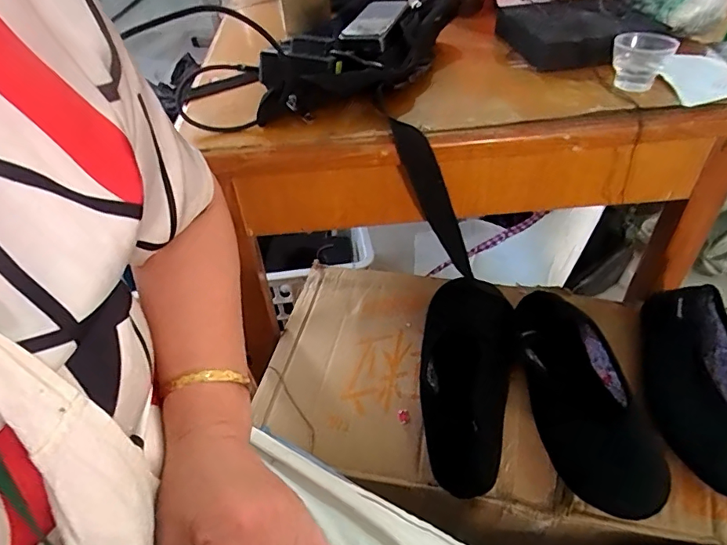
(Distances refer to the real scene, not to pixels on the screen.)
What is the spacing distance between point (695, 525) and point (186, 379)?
49.6cm

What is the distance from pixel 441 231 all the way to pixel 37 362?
0.418m

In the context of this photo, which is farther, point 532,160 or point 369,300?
point 369,300

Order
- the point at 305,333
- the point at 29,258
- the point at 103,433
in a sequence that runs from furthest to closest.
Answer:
the point at 305,333 → the point at 103,433 → the point at 29,258

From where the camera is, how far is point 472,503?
520 millimetres

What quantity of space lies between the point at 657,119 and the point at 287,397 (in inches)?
19.37

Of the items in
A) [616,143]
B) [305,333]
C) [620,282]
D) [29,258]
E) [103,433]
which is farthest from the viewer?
[620,282]

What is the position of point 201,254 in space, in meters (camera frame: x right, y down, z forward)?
(-0.120, -0.013, 0.361)

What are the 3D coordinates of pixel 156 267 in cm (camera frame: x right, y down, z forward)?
(-14.5, -0.4, 34.2)

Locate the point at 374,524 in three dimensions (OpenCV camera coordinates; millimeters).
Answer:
(8, 175, 339)

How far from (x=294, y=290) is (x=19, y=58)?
25.19 inches

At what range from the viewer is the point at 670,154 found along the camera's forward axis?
490mm

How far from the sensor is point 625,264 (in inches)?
39.19

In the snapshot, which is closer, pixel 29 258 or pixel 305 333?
pixel 29 258

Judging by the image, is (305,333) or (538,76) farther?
(305,333)

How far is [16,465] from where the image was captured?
0.183m

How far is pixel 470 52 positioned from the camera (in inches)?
24.55

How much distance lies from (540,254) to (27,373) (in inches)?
37.10

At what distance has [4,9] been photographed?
187 millimetres

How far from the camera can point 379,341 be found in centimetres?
62.8

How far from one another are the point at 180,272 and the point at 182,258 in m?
0.012

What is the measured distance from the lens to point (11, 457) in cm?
18.0

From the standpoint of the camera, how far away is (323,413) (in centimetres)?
56.8
